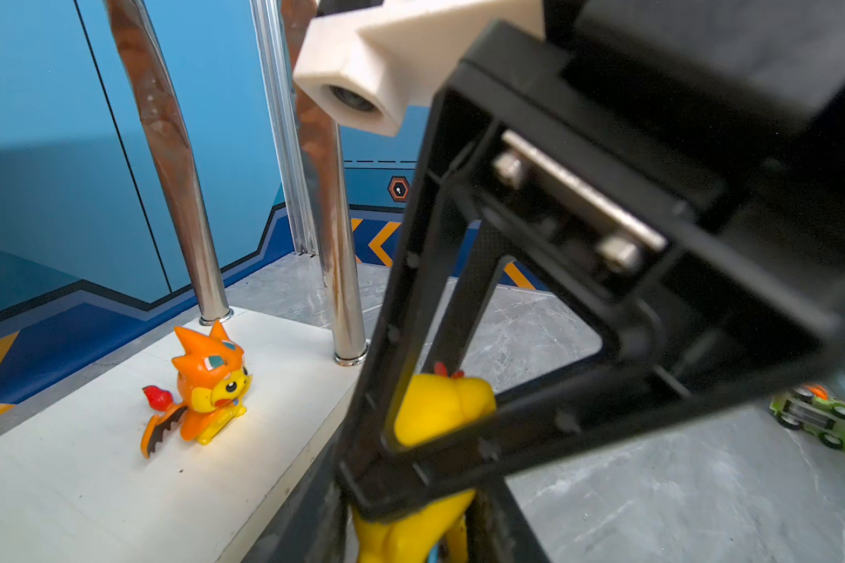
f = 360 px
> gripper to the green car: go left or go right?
Right
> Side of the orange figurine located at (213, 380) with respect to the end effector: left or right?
Left
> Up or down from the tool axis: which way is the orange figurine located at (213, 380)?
Down
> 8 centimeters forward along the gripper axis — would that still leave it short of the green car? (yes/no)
Yes
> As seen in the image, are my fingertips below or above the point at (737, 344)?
Below
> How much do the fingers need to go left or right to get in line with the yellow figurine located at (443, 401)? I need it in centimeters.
Right: 0.9 centimeters
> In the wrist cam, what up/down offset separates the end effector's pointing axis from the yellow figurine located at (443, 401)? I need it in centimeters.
Up: 2.2 centimeters
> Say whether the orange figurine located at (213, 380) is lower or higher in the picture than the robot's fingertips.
Higher
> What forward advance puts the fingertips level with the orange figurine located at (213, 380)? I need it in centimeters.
About 9.2 centimeters
